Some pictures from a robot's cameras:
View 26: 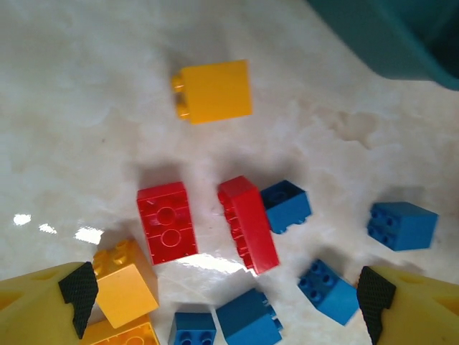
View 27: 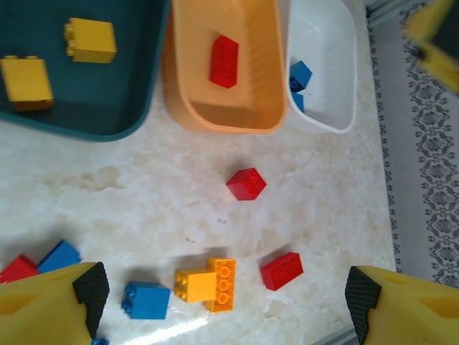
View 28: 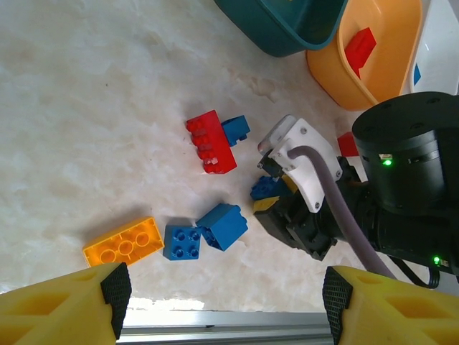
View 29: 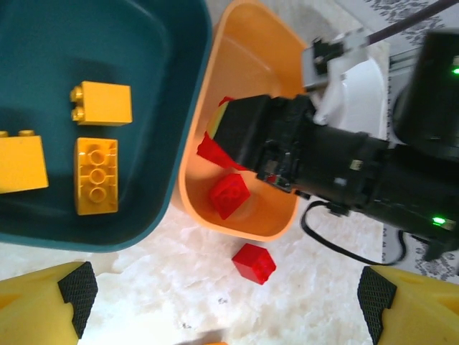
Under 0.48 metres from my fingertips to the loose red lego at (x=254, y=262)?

Yes

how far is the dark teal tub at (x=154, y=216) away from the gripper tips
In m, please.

0.147 metres

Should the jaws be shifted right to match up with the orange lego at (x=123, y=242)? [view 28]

No

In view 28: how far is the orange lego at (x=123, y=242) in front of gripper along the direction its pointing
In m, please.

0.127 metres

